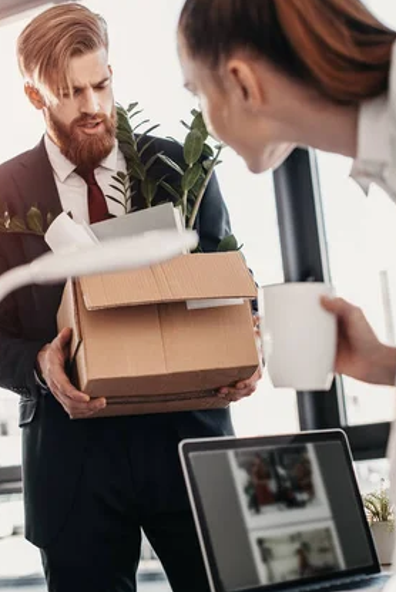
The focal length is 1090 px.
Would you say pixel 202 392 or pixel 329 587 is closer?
pixel 329 587

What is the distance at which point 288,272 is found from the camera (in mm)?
3582

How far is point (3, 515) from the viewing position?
13.6ft

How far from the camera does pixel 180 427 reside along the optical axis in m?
2.05

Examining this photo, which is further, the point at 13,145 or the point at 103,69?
the point at 13,145

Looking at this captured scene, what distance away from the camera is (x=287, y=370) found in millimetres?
1257

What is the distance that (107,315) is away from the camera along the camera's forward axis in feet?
5.90

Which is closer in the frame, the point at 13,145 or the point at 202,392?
the point at 202,392

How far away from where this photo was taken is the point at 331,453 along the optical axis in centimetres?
156

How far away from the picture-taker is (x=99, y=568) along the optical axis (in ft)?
6.56

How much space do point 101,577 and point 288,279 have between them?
1.76 metres

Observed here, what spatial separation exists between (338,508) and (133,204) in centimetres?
86

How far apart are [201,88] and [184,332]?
656 millimetres

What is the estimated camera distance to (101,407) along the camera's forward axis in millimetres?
1874

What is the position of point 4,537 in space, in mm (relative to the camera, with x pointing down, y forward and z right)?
(921, 4152, -736)

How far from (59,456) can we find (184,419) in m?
0.25

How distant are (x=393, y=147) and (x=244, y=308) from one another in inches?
29.7

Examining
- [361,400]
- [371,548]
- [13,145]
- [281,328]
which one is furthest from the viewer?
[13,145]

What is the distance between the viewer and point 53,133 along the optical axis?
2.24 metres

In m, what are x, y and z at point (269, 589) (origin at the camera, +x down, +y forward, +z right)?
(0.37, 1.36, 0.09)

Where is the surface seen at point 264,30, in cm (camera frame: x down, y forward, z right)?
(-28, 114, 7)

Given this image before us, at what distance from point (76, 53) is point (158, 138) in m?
0.24

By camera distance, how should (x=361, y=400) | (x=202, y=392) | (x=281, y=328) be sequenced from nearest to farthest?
(x=281, y=328) < (x=202, y=392) < (x=361, y=400)
